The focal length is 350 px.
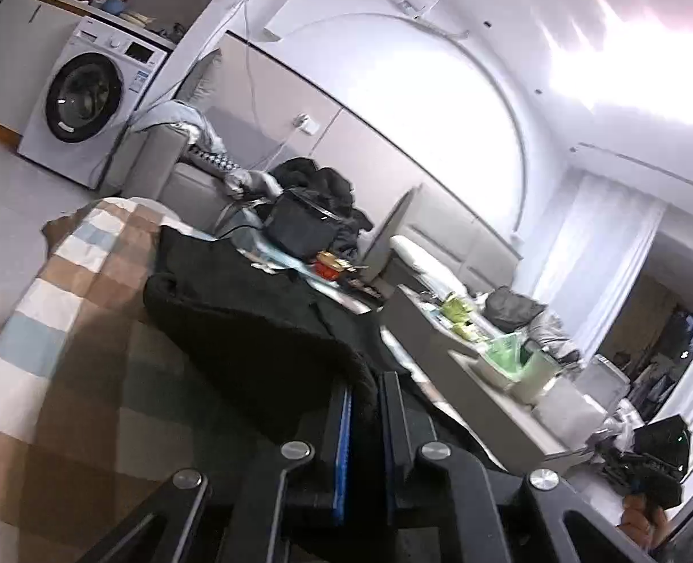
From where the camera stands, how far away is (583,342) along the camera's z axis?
9.967ft

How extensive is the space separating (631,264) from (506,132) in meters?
1.996

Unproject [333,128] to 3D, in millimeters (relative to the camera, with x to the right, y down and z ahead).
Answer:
(-117, -1245, 2666)

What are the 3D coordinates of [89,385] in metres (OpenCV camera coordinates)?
(-0.225, 0.088, 0.236)

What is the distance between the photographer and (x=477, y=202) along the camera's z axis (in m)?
3.493

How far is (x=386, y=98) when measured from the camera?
273.2cm

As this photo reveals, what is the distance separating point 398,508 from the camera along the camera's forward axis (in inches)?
2.39

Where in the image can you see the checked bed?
(56, 378)

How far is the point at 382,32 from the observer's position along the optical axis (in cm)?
243.8

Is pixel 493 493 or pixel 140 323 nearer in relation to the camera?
pixel 493 493

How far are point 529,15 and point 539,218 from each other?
100.91 inches

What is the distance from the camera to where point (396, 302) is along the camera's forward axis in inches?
56.71

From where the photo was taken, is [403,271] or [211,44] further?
[403,271]

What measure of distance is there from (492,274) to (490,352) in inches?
124.27

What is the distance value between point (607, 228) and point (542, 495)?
14.199ft

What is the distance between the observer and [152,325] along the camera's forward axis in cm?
36.2

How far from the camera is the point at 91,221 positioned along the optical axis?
1.529ft

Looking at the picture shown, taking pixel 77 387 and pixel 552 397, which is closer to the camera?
pixel 77 387
